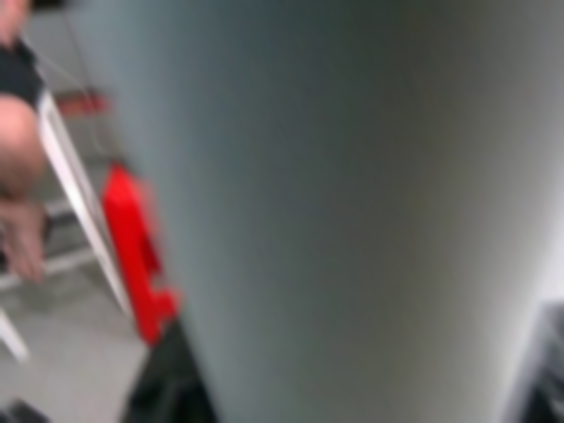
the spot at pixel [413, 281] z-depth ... 46 millimeters.
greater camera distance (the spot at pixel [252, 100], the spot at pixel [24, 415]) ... The spot at pixel [24, 415].
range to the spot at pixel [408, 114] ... 39 millimeters.
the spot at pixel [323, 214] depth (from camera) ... 43 millimeters.
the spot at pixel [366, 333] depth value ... 50 millimeters.
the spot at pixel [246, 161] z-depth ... 43 millimeters.
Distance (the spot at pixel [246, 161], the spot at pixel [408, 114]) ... 17 millimeters.
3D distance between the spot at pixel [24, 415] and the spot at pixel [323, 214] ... 280 millimeters.
